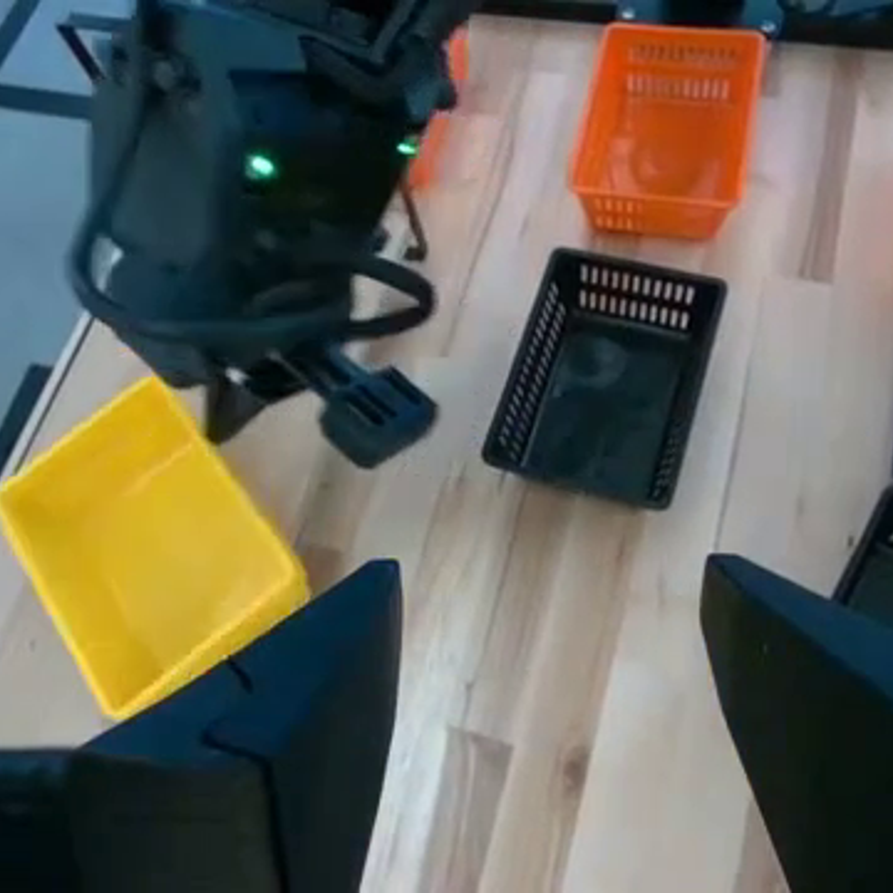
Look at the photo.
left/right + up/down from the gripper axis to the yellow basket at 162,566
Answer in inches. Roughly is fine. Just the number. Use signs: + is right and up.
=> -8, -7
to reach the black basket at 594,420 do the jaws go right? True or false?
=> True.
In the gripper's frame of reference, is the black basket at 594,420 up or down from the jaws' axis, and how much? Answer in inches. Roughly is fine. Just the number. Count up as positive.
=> -4
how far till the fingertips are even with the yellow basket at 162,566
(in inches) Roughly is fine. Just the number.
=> 13
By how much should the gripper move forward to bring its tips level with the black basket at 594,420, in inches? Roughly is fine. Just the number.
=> 16
